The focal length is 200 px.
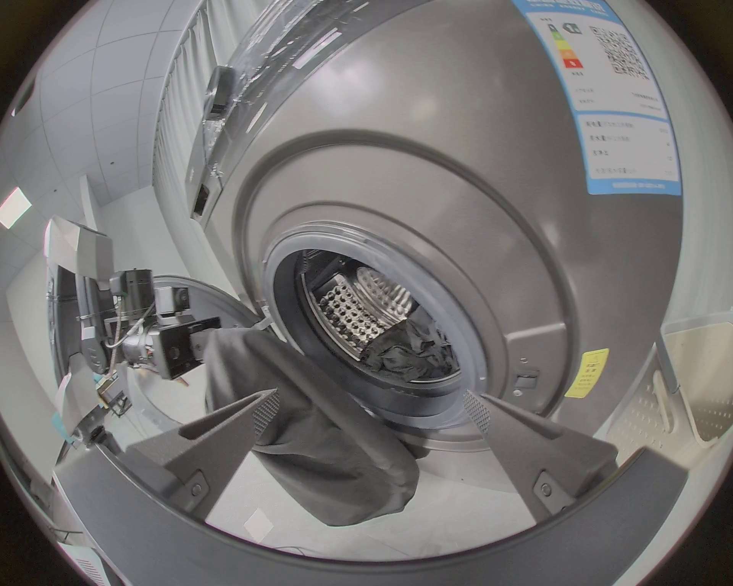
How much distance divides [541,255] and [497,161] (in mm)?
54

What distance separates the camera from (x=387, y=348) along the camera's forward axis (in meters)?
0.369

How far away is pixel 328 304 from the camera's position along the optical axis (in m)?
0.562

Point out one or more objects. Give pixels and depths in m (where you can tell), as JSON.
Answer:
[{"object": "clothes", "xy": [412, 351], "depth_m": 0.381}, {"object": "garment", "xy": [320, 450]}, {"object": "basket", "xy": [695, 388]}]

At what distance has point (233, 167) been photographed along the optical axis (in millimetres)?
168

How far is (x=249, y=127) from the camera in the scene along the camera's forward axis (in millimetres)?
128

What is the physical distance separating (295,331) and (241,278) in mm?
140

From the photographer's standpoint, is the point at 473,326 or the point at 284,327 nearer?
the point at 473,326

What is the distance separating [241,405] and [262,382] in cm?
10.5

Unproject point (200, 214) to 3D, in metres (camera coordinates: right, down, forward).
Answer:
(-0.319, -0.148, 0.294)

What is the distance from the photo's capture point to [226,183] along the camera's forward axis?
19.1 centimetres

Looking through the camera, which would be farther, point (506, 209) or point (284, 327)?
point (284, 327)

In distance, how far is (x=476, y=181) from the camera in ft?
0.277

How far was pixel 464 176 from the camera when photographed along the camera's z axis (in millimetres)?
87

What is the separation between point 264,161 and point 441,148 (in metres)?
0.150

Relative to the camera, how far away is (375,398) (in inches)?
13.38

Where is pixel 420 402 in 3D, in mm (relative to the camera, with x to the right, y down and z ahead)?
(87, 181, 296)

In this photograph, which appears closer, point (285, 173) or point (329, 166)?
point (329, 166)
